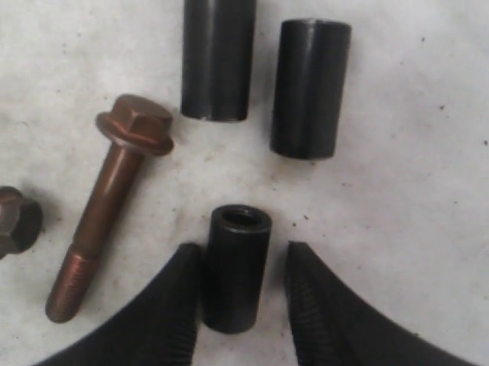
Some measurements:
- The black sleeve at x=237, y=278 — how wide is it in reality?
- 17 mm
